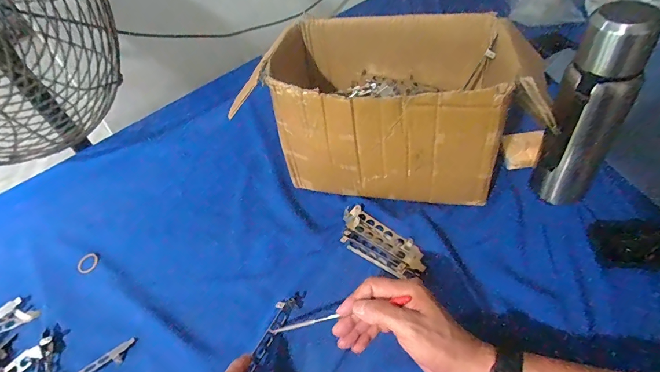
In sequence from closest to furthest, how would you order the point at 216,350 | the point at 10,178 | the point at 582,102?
the point at 582,102 → the point at 216,350 → the point at 10,178

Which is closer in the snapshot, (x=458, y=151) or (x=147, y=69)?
(x=458, y=151)

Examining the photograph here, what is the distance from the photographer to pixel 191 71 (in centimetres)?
97.9

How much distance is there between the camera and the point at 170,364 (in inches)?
17.40

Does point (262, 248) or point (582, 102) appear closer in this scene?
point (582, 102)

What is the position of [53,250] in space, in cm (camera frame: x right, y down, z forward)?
(-43.6, 10.1, 59.8)

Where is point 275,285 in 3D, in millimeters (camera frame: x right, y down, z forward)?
(-72, 133, 499)

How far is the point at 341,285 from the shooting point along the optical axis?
47.7 cm

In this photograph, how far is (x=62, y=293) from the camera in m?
0.539

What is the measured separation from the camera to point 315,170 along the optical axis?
0.541 m

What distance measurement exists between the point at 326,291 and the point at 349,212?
123 millimetres

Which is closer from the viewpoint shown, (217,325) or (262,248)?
(217,325)

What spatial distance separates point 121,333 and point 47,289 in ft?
0.538

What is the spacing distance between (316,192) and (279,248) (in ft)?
0.351

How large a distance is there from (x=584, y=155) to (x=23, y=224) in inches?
35.16

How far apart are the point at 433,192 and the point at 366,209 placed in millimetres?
97

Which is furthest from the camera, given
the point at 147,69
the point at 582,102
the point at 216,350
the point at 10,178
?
the point at 10,178

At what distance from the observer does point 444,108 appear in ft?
1.359

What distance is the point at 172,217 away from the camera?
600 mm

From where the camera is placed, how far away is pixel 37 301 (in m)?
0.534

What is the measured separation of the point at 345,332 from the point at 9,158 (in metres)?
0.692

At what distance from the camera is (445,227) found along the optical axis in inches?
19.74

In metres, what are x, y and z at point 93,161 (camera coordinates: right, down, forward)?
(-0.460, -0.047, 0.737)
